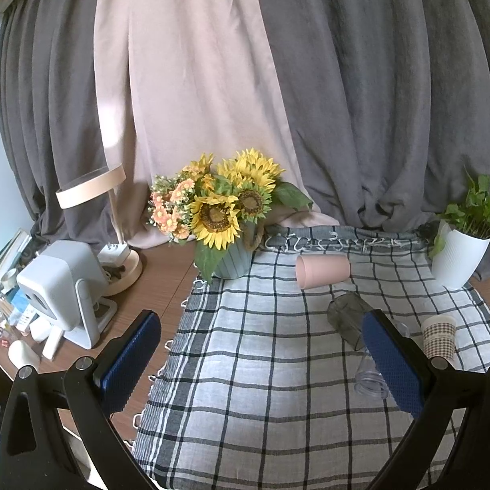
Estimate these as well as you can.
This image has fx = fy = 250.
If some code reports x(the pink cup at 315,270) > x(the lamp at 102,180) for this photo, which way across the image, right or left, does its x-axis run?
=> right
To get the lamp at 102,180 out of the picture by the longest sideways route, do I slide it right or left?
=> right
